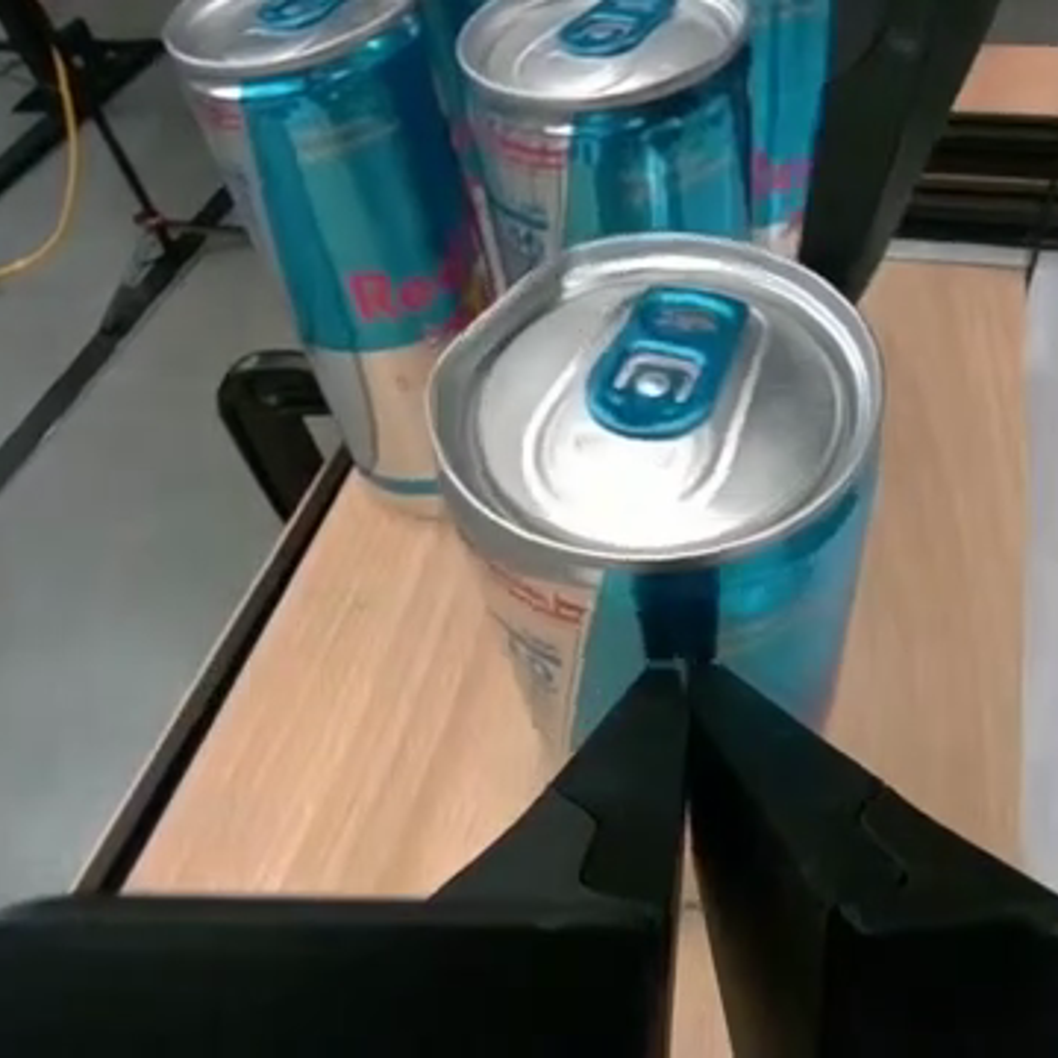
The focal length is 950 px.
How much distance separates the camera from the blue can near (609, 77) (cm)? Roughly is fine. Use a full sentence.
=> From the lens, the blue can near (609, 77) is about 16cm away.
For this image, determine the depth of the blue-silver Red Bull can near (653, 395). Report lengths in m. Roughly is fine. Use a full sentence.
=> The blue-silver Red Bull can near (653, 395) is at a depth of 0.11m.
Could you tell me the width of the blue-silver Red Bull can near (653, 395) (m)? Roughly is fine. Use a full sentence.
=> To fit around the blue-silver Red Bull can near (653, 395), the fingers should spread 0.05m.
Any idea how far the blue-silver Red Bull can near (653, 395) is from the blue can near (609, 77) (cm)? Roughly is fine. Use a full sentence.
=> The 3D distance between the blue-silver Red Bull can near (653, 395) and the blue can near (609, 77) comes to 8cm.
